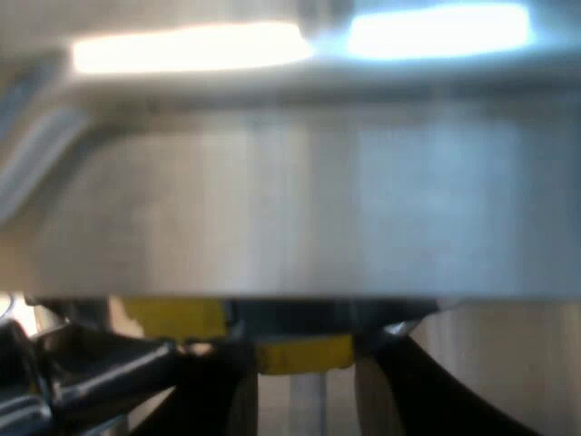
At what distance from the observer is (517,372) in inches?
15.82

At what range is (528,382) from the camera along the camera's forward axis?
395 mm

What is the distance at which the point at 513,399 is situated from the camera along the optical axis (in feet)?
1.26

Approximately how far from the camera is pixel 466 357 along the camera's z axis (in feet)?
1.36

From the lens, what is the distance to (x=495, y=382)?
395 mm

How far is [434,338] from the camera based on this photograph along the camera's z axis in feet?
1.42
